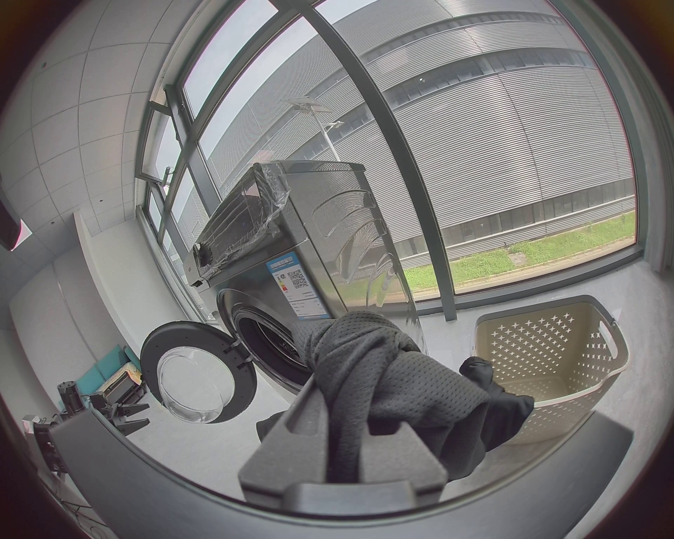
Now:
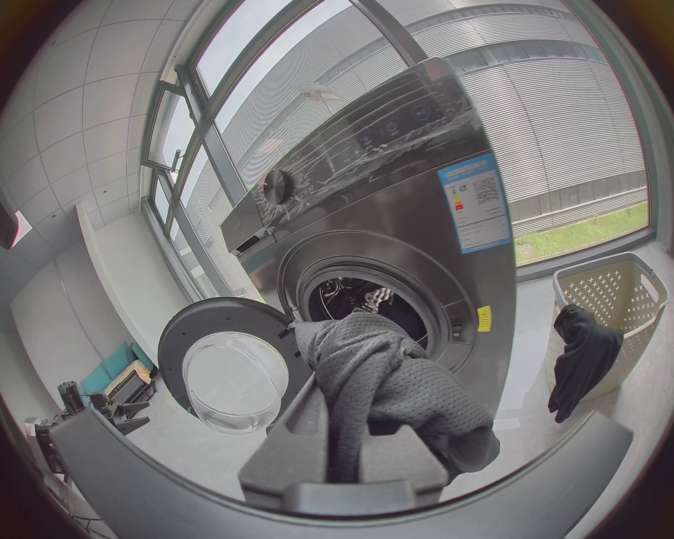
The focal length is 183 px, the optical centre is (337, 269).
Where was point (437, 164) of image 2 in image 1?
[265, 259]
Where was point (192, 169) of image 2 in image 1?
[181, 186]
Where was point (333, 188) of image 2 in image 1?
[225, 262]
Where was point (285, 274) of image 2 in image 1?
[221, 309]
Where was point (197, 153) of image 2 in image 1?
[184, 174]
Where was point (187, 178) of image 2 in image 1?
[177, 193]
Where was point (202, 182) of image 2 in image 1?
[191, 199]
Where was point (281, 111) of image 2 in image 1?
[252, 140]
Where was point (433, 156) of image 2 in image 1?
[260, 253]
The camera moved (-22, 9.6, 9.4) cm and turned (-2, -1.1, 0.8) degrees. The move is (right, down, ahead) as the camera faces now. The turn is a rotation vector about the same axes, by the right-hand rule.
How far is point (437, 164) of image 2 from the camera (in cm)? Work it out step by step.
Match in image 1: (265, 259)
Lens distortion: too large to triangulate
Depth by eye ≈ 17.5 cm
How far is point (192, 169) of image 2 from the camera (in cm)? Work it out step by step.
Match in image 1: (181, 186)
Lens distortion: too large to triangulate
Depth by eye ≈ 151.8 cm
